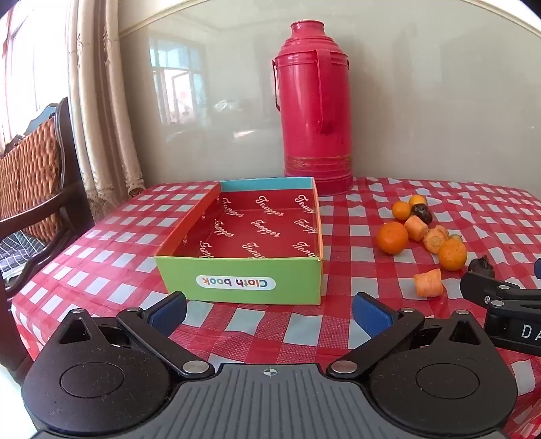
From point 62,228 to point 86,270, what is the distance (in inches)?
21.53

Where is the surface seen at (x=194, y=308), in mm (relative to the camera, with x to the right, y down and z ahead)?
(-78, 77, 246)

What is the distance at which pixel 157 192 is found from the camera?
612 millimetres

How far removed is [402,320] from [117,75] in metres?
0.815

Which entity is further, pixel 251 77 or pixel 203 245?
pixel 251 77

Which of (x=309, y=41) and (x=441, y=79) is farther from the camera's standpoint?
(x=441, y=79)

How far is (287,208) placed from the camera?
435 mm

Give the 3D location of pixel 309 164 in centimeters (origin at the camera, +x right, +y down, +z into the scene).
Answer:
(7.4, -13.1, 46.2)

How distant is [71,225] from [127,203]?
315 mm

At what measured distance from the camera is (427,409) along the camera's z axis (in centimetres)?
3.8

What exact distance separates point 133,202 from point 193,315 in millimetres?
460

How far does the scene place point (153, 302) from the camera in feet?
0.842

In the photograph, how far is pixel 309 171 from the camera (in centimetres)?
46.7

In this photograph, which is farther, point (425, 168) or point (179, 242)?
point (425, 168)

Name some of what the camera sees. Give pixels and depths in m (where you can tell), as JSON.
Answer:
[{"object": "open cardboard box", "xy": [242, 287], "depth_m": 0.234}, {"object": "bench", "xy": [35, 174]}, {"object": "glossy pale wall panel", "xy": [210, 101], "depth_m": 0.586}, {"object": "dark wooden chair", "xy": [44, 189]}]

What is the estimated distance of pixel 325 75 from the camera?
1.158 feet

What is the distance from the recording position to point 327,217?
1.318ft

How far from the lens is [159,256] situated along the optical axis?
0.762ft
